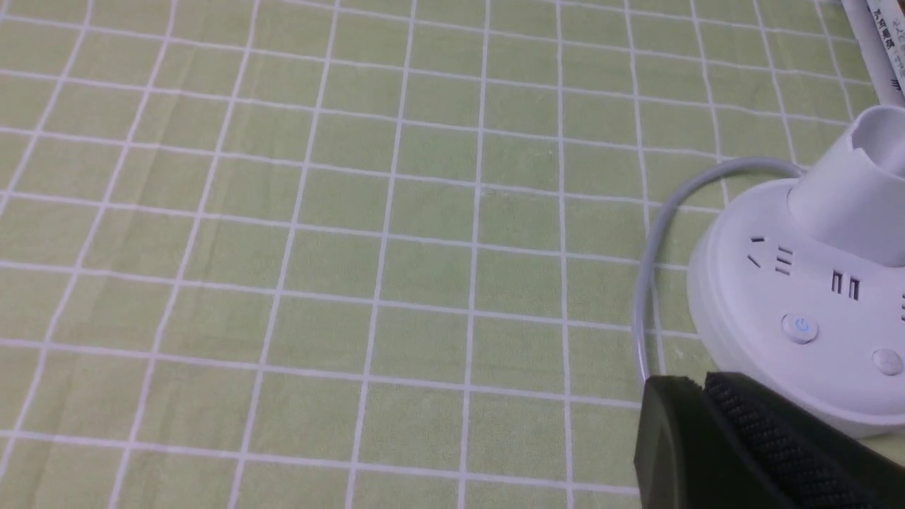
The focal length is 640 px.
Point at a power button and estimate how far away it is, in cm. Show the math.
Pixel: (800, 327)
Endpoints: (782, 321), (816, 335)
Apparent size = sqrt((816 - 782)^2 + (335 - 321)^2) = 37 px
Actual size ≈ 1.6 cm
Depth = focal length * actual size / apparent size = 640 * 1.6 / 37 = 27.7 cm
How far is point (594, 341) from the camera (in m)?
0.318
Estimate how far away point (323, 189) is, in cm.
34.4
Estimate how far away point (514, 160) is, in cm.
36.6
